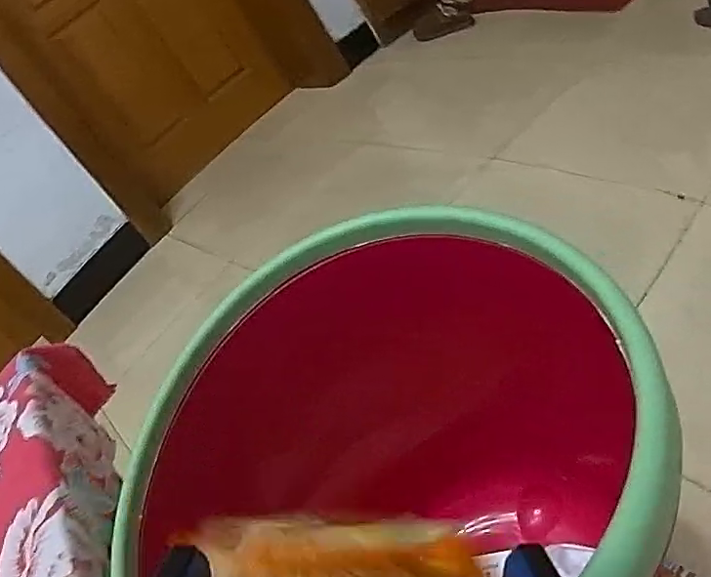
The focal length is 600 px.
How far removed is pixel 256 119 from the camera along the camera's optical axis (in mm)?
2276

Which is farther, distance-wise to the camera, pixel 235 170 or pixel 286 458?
pixel 235 170

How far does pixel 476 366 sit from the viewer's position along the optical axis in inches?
12.61

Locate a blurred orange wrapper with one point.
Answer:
(340,555)

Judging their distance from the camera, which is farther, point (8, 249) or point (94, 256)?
point (94, 256)

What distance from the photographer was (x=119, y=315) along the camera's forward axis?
1670 mm

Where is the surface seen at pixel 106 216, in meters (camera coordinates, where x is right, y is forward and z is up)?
(-0.780, 1.786, 0.253)

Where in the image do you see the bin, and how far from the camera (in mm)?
(398, 408), 347 mm

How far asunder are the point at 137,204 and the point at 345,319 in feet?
5.562

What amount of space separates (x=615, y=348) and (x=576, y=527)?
0.215 m

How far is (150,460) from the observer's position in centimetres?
27.5

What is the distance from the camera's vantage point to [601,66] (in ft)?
4.689

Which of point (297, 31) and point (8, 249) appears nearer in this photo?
point (8, 249)

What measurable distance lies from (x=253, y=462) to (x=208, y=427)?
3.5 cm

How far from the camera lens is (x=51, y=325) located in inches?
68.29

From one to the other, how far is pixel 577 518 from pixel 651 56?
1428 mm

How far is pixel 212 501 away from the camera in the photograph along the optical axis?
0.958 feet

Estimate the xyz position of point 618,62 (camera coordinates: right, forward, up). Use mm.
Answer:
(686, 1415, 629)

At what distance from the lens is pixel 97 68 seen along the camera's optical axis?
5.987ft
